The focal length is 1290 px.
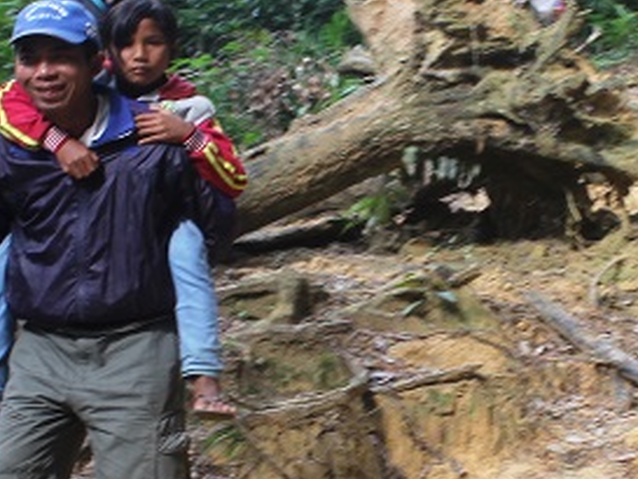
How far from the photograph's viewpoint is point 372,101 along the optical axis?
27.7 feet

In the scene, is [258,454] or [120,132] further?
[258,454]

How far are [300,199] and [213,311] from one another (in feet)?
14.4

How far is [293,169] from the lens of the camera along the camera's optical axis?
8100 millimetres

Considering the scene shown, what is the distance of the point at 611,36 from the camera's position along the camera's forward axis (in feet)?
47.7

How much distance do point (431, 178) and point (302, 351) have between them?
109 inches

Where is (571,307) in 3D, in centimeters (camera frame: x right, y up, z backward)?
(152, -41, -774)

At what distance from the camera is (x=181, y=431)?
3.90 m

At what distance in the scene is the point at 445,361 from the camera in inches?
261

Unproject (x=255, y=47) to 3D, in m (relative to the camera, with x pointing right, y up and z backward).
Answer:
(-0.58, 1.76, -12.00)

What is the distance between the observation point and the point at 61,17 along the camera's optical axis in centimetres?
376

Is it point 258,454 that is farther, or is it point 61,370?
point 258,454

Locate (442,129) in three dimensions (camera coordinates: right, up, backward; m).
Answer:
(0.78, 0.69, -8.11)

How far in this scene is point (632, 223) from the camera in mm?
8501

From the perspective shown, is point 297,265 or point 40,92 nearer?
point 40,92

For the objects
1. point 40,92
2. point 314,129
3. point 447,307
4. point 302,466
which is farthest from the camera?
point 314,129

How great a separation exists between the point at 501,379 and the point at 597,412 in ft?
1.94

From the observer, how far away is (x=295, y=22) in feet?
51.1

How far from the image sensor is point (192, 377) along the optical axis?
3729 mm

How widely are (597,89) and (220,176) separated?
16.7ft

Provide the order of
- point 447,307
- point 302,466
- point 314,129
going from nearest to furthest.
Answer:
point 302,466
point 447,307
point 314,129

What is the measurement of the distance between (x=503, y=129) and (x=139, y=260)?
468 cm

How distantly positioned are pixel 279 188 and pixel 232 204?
13.6 feet
